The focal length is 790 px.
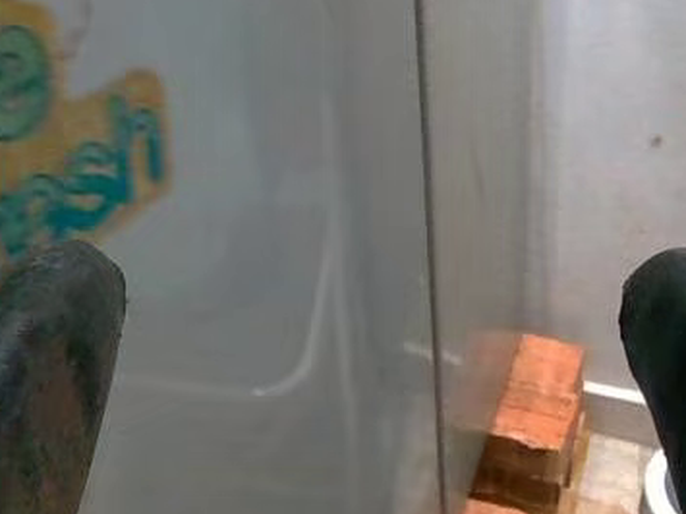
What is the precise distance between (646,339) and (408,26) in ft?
1.253

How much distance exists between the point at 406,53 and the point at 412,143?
5.9 cm

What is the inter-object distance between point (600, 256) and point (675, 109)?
0.214m

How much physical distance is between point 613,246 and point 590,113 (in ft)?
0.596

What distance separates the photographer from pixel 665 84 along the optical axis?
34.27 inches

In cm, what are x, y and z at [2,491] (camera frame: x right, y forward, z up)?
(-2.9, 6.5, -2.0)

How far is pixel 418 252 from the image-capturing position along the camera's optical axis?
53.5cm

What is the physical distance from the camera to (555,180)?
98.0cm

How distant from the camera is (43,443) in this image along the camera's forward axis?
0.241 ft

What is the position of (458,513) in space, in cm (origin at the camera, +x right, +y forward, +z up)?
(11.9, 83.2, -26.8)

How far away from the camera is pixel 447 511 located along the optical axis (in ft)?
2.529

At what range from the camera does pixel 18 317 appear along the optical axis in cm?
7.4

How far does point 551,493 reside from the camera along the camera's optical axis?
97.9 cm

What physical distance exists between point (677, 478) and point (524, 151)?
845 millimetres

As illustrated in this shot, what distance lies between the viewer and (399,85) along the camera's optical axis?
1.486 feet

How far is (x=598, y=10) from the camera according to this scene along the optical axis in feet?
2.806

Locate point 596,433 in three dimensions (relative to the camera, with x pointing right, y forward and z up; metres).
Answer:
(0.367, 1.166, -0.258)
